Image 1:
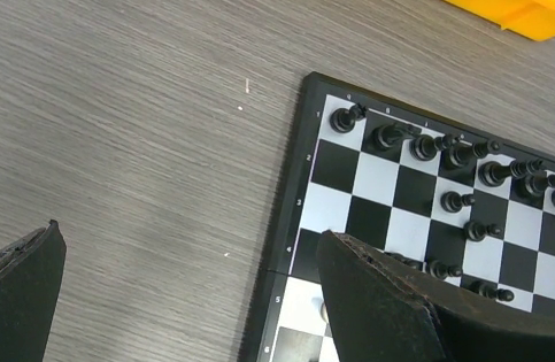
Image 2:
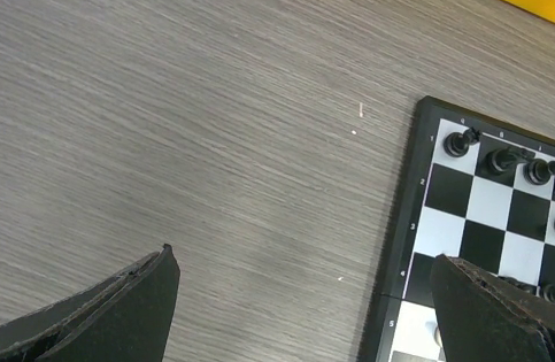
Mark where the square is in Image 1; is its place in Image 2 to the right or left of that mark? Right
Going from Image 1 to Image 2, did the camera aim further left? Yes
